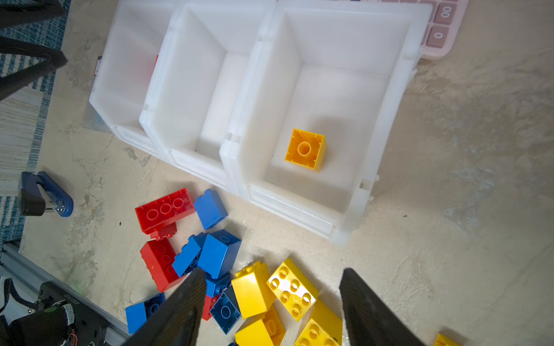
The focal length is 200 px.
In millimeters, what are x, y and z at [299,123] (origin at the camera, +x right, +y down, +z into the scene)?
(27, -56, 237)

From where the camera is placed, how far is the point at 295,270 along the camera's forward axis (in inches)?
8.64

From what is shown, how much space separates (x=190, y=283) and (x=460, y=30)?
0.299 m

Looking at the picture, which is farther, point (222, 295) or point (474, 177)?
point (222, 295)

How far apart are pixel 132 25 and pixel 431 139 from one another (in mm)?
399

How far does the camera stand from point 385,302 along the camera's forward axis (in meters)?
0.198

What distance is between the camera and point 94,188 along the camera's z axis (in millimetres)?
369

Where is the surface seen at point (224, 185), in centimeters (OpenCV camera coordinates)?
(-6.1, 1.4, 23.0)

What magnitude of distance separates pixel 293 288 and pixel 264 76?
20.1cm

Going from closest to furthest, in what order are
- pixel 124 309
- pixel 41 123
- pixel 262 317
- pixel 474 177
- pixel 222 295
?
1. pixel 474 177
2. pixel 262 317
3. pixel 222 295
4. pixel 124 309
5. pixel 41 123

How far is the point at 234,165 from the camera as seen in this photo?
0.182 meters

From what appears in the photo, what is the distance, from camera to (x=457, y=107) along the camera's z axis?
190 millimetres

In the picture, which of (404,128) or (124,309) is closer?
(404,128)

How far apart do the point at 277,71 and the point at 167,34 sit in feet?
0.462

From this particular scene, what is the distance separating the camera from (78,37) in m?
0.437

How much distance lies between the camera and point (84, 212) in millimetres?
373

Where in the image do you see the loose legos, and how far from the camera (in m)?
(219,255), 0.230 m

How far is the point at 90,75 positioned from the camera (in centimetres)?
40.8
